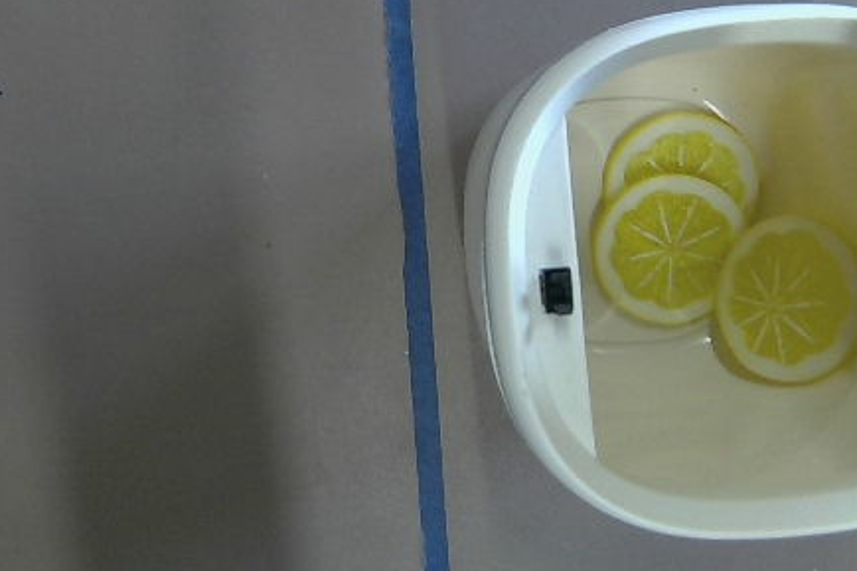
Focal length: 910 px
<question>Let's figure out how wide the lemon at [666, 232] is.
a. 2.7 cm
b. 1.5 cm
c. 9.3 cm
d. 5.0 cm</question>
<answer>d. 5.0 cm</answer>
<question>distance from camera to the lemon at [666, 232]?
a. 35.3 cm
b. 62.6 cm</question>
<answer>a. 35.3 cm</answer>
